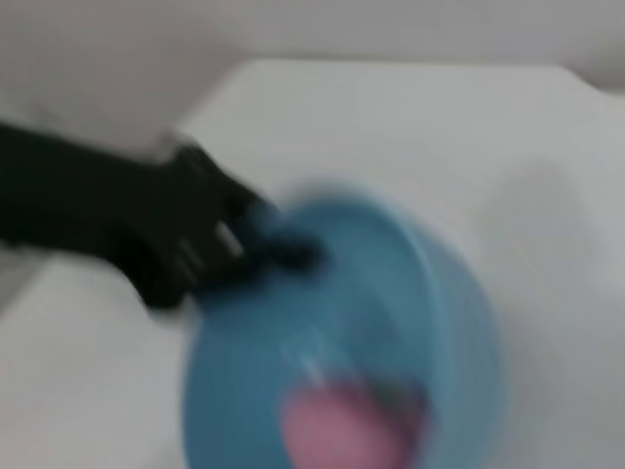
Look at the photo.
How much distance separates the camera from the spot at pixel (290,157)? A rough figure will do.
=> 66 centimetres
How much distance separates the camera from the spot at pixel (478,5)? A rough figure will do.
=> 53 centimetres
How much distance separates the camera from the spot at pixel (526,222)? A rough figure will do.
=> 46 centimetres
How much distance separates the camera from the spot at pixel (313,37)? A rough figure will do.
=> 68 centimetres
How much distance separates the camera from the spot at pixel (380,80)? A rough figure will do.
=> 66 centimetres
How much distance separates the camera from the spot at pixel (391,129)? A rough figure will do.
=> 61 centimetres
